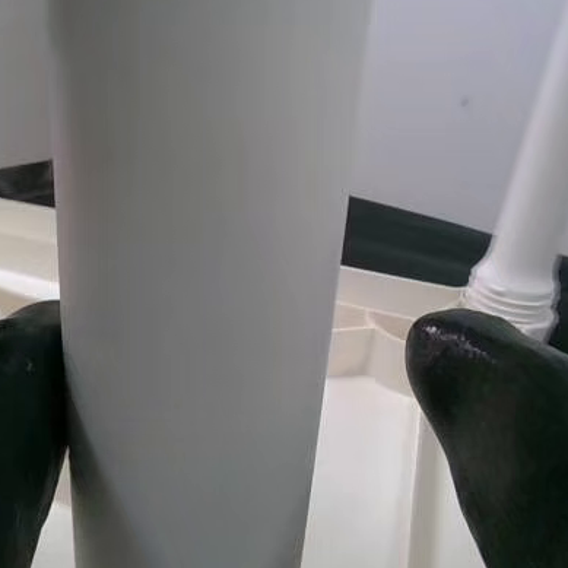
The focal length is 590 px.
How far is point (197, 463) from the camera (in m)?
0.073
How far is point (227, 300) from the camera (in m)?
0.068
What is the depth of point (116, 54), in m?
0.061
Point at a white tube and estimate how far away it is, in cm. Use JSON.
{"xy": [209, 47], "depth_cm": 6.0}
